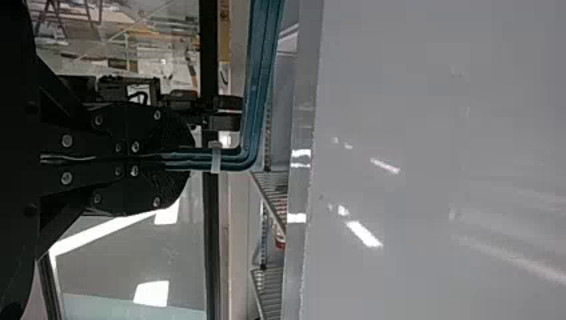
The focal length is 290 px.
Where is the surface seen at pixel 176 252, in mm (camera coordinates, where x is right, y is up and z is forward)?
(-298, -264, 808)

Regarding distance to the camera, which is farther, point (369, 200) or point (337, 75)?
point (369, 200)

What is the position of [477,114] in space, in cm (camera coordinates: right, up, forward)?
(13.4, 3.1, 19.8)

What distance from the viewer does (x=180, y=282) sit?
2.732 ft

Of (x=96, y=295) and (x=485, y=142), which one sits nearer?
(x=485, y=142)

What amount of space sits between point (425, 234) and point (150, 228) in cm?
75.3

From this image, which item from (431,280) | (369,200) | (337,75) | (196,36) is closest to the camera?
(337,75)

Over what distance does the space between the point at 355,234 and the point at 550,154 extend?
0.527ft

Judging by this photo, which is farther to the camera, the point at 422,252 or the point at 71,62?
the point at 71,62

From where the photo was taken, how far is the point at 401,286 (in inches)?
8.97

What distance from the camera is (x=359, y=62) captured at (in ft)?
0.582

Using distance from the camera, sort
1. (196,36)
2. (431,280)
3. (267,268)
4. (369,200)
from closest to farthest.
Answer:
(369,200) → (431,280) → (196,36) → (267,268)

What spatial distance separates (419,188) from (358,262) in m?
0.070

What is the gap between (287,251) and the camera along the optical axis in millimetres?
239

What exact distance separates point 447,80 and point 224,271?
2.520 ft

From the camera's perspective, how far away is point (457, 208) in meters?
0.216

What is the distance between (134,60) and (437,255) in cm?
73.2

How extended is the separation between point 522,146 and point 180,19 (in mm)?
688

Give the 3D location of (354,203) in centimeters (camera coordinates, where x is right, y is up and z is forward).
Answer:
(5.0, -3.1, 20.2)

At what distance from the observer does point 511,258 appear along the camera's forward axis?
238 mm

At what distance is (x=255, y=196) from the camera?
0.744 metres

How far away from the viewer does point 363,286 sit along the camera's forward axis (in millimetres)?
222

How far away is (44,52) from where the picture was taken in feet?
2.225
